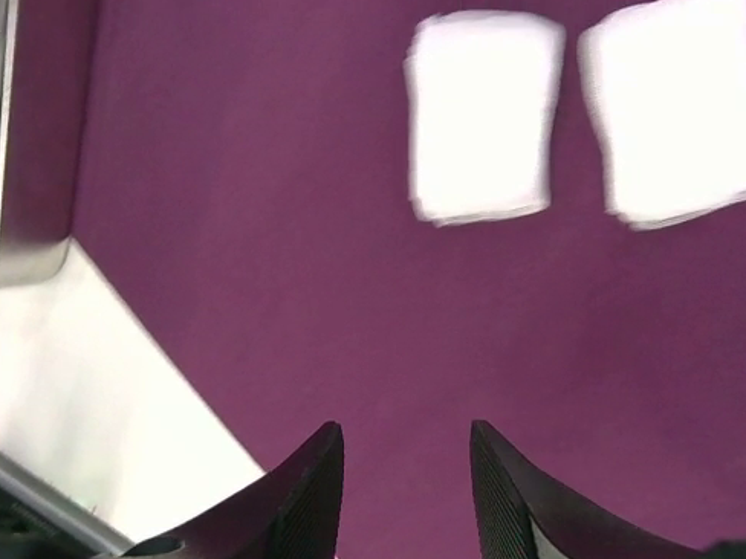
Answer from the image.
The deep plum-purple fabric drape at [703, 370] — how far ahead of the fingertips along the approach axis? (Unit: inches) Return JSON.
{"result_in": 2.2}
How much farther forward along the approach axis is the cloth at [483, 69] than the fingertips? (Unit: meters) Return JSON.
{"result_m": 0.133}
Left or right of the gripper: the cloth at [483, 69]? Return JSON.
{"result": "right"}
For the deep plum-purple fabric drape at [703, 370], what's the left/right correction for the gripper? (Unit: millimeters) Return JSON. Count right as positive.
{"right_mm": 111}
